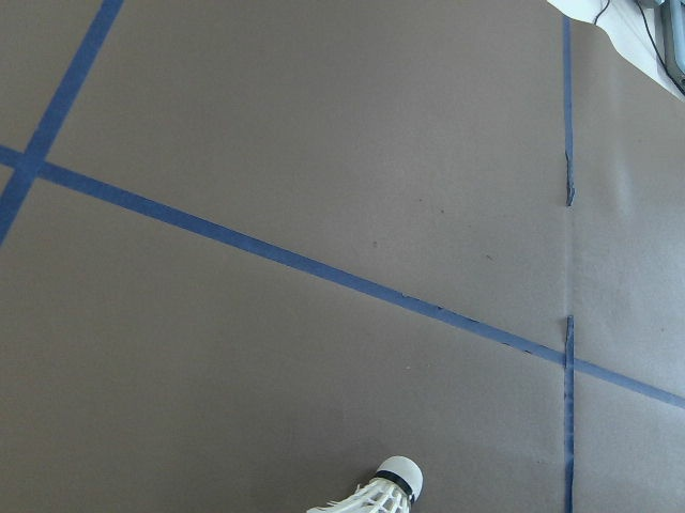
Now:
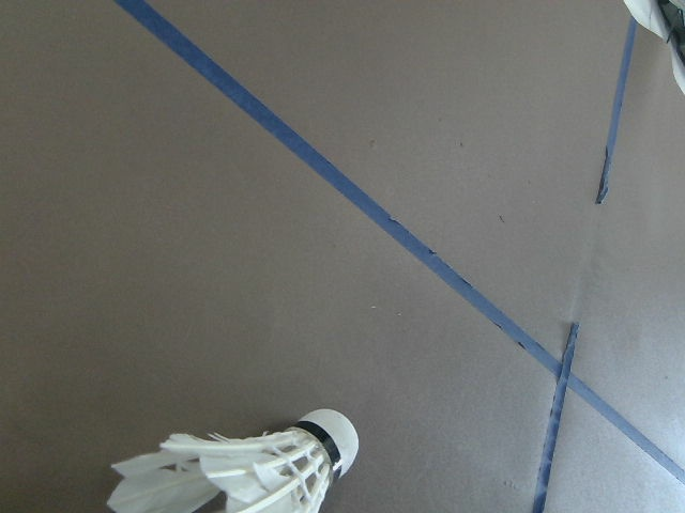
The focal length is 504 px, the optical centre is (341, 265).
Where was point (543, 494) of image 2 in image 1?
[571, 460]
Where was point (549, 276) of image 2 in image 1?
[539, 286]
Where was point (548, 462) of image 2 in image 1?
[570, 434]
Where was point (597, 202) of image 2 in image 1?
[568, 205]
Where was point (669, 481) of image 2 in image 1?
[681, 415]
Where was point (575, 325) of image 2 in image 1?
[570, 318]
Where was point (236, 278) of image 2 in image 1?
[310, 385]
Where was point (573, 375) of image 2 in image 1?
[577, 359]
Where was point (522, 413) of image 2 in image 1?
[541, 404]
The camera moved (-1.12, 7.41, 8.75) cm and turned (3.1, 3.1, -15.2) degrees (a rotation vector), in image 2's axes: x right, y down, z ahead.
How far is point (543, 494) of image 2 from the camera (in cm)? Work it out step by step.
In image 1: (571, 460)
Lens distortion: small
Without the rotation = (571, 460) rotated by (-3.1, -3.1, 15.2) degrees = (482, 538)
Disparity in x = 482 - 543 = -61 px
Pixels from centre = 482 - 341 = 141 px
Depth = (focal length * move right - pixels from centre * move ahead) / disparity = (504 * (-1.12) - 141 * 8.75) / (-61) = (-564.48 - 1233.75) / (-61) = -1798.23 / (-61) = 29.5 cm
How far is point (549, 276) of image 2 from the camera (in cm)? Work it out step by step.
In image 1: (539, 286)
Lens distortion: small
Without the rotation = (539, 286) rotated by (-3.1, -3.1, 15.2) degrees = (494, 360)
Disparity in y = 360 - 276 = 84 px
Pixels from centre = 360 - 265 = 95 px
Depth = (focal length * move down - pixels from centre * move ahead) / disparity = (504 * 7.41 - 95 * 8.75) / 84 = (3734.64 - 831.25) / 84 = 2903.39 / 84 = 34.6 cm
